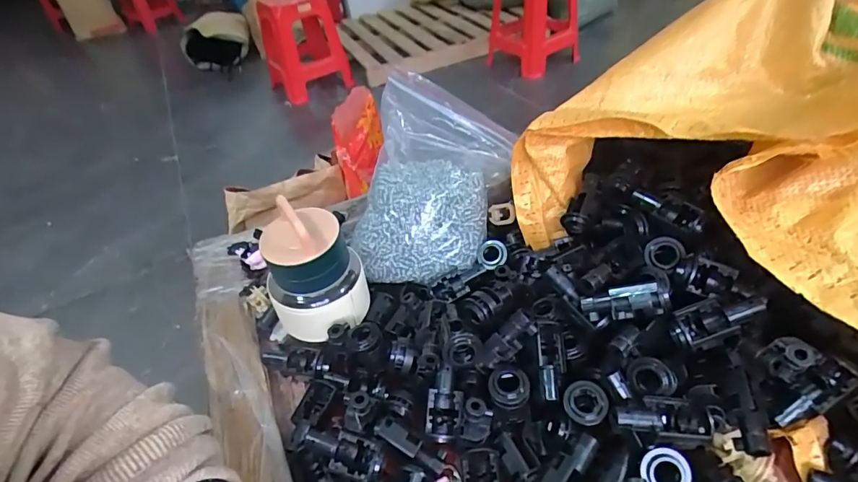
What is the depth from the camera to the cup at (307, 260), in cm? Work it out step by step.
Edge pixels: (276, 196), (325, 341)
Physical span across the view ≈ 12.2 cm
Span in pixels = √((325 − 276)² + (341 − 196)²) = 153 px
Focal length ≈ 450 px
Distance from the camera = focal length × physical span / span in pixels = 450 × 12.2 / 153 = 35.9 cm
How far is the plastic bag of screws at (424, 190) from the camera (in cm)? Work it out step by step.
Edge pixels: (425, 78), (382, 283)
Physical span across the view ≈ 19.6 cm
Span in pixels = √((425 − 382)² + (283 − 78)²) = 209 px
Distance from the camera = focal length × physical span / span in pixels = 450 × 19.6 / 209 = 42.2 cm
